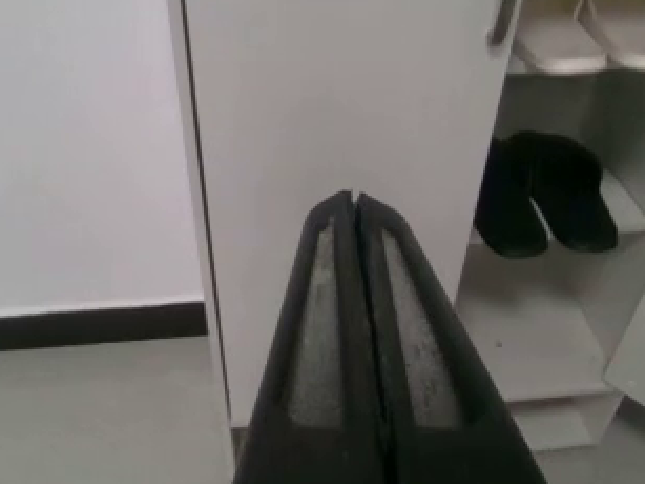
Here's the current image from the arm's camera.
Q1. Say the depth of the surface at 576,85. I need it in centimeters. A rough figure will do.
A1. about 91 centimeters

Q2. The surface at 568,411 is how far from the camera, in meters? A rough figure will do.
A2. about 1.02 meters

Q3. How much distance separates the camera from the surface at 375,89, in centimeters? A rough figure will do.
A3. about 55 centimeters

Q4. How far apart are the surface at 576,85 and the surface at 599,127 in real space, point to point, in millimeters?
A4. about 63 millimeters

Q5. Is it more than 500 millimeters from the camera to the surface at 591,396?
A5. yes

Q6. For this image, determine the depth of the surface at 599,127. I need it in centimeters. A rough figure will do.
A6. about 91 centimeters

